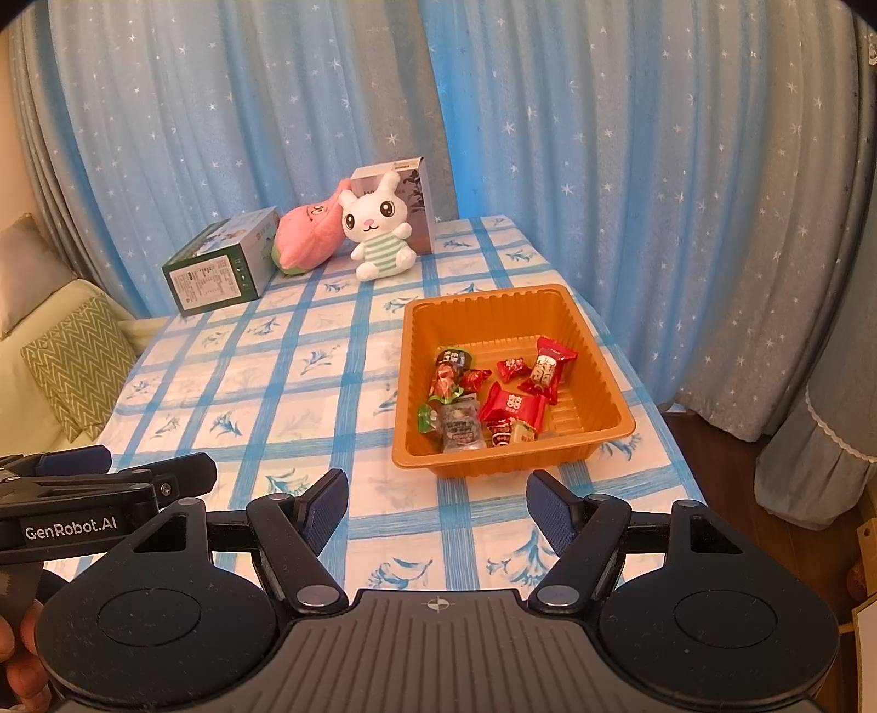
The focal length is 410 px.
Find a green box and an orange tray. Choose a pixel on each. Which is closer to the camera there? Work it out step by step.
Green box: pixel (226, 266), depth ≈ 72.4 cm
Orange tray: pixel (497, 325), depth ≈ 55.3 cm
Compare the depths: 55.3 < 72.4
Closer to the camera: orange tray
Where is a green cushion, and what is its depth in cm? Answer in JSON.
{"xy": [83, 360], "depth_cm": 101.5}
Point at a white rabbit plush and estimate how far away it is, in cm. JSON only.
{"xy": [372, 219], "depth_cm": 68.6}
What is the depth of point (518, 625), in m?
0.05
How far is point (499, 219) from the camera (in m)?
0.93
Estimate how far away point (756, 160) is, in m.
0.69
